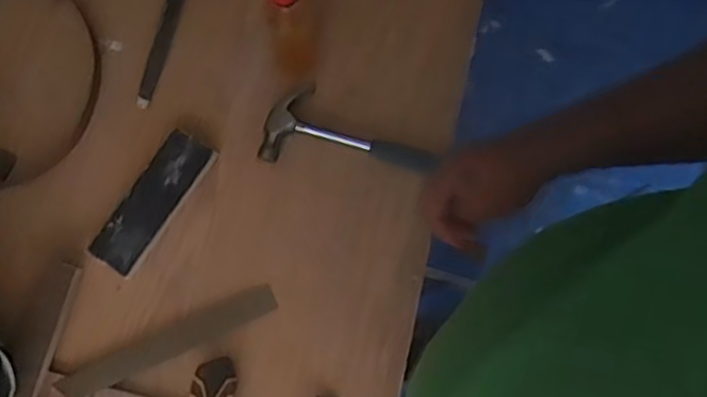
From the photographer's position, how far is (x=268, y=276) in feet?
2.601

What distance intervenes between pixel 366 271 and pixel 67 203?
0.346m

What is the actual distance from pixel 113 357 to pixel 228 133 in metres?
0.277

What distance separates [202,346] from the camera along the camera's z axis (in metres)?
0.773

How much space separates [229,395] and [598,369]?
1.698ft

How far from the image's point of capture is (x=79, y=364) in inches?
30.15

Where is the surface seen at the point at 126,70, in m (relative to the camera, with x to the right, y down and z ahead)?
(-0.275, -0.155, 0.830)

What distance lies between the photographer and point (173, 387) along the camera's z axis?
2.504ft

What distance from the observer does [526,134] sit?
537 mm

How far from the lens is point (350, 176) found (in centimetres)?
80.3

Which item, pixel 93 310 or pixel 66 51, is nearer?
pixel 93 310

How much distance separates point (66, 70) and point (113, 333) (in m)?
0.333

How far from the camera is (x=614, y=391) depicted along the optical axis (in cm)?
28.0

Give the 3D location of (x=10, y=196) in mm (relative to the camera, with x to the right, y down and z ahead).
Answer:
(-396, -3, 792)

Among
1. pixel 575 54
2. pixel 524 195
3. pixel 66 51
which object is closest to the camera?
pixel 524 195

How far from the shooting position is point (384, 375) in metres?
0.770

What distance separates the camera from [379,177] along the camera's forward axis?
0.801m

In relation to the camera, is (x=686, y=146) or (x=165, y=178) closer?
(x=686, y=146)

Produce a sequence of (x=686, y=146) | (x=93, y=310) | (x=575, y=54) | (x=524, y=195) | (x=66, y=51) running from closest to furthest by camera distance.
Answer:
(x=686, y=146) < (x=524, y=195) < (x=93, y=310) < (x=66, y=51) < (x=575, y=54)

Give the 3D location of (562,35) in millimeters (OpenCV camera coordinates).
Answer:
(427, -336, 1452)

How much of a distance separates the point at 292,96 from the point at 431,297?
0.619 metres

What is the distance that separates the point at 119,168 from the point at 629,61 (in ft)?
3.659
